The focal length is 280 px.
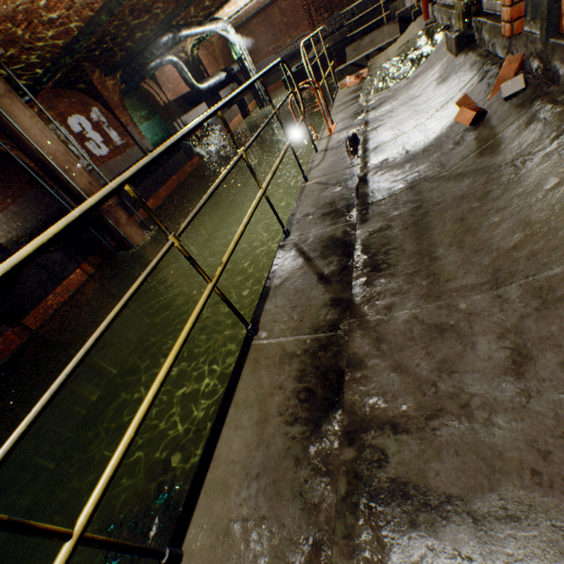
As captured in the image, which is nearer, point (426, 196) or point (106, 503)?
point (426, 196)

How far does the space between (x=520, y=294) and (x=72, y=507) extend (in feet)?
37.6

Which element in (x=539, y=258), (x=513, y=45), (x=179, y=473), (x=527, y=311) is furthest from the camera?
(x=179, y=473)

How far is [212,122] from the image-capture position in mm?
18984

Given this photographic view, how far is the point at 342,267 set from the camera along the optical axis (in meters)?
2.22

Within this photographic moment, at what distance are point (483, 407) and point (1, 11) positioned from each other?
35.5 ft

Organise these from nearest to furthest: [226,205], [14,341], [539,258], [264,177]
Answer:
1. [539,258]
2. [14,341]
3. [226,205]
4. [264,177]

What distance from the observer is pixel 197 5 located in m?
13.9

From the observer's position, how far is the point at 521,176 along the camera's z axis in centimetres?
156

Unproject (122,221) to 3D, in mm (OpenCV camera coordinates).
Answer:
(-5592, -2122, 9914)

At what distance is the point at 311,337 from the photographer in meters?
1.86

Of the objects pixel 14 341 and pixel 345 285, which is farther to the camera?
pixel 14 341

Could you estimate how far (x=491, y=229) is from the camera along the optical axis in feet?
4.97

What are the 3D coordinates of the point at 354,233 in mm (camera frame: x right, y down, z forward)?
(636, -428, 2469)

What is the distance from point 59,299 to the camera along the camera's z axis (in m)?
9.51

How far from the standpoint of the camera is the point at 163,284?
37.3 ft

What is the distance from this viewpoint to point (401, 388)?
125 centimetres

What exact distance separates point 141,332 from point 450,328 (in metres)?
12.6

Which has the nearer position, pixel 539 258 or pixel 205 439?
pixel 539 258

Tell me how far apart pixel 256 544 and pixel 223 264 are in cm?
147

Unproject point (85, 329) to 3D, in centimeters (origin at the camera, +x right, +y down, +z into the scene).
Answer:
(-700, 168, 1002)

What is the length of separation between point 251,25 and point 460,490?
36.0 meters

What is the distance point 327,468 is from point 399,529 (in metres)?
0.39
